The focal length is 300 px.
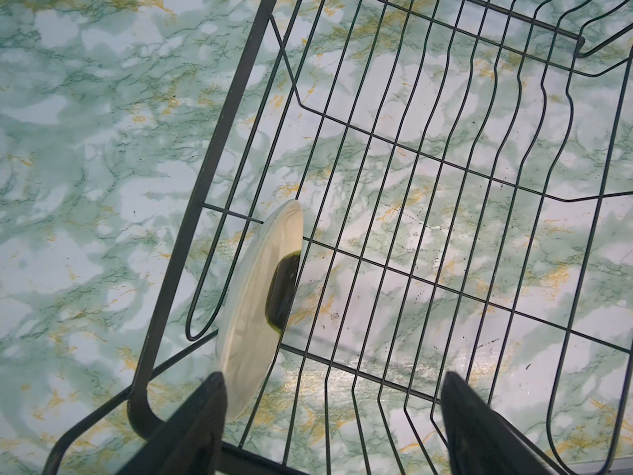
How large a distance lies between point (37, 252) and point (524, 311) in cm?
51.2

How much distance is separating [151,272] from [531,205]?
411 mm

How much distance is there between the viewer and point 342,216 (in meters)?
0.314

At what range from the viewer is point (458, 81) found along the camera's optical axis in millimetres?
310

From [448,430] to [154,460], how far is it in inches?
2.66

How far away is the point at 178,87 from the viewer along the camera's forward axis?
323 millimetres

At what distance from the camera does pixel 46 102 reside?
32.5 cm

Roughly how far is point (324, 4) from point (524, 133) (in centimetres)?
26.1

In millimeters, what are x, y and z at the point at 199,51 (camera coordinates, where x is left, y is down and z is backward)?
(128, -193, -323)

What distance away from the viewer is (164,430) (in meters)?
0.076

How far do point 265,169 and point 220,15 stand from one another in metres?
0.172

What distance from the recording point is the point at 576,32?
1.019 ft

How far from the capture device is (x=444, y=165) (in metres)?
0.311

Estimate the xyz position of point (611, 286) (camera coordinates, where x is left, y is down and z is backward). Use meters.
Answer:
(-0.322, 0.050, -0.310)

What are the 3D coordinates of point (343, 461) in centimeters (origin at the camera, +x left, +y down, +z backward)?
(-2.9, 21.1, -31.5)

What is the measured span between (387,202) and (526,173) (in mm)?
156

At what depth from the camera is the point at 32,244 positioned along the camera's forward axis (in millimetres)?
324

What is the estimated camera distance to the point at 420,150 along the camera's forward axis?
1.022 ft
